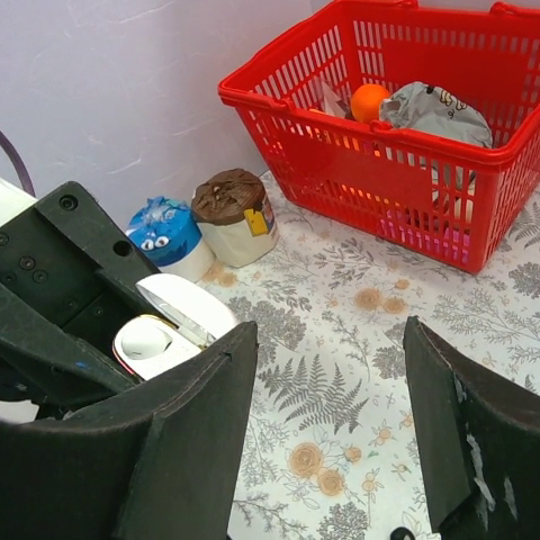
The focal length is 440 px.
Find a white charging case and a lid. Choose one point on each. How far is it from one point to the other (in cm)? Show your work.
White charging case: at (203, 320), depth ~ 16.4 cm
Lid: at (233, 191), depth ~ 67.2 cm
Gap across the image ~ 17.7 cm
Depth gap = 67.2 - 16.4 = 50.8 cm
Total distance = sqrt(gap across the image**2 + depth gap**2) = sqrt(17.7**2 + 50.8**2) = 53.8 cm
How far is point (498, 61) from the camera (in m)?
0.662
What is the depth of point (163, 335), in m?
0.172
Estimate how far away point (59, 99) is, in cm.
63.0
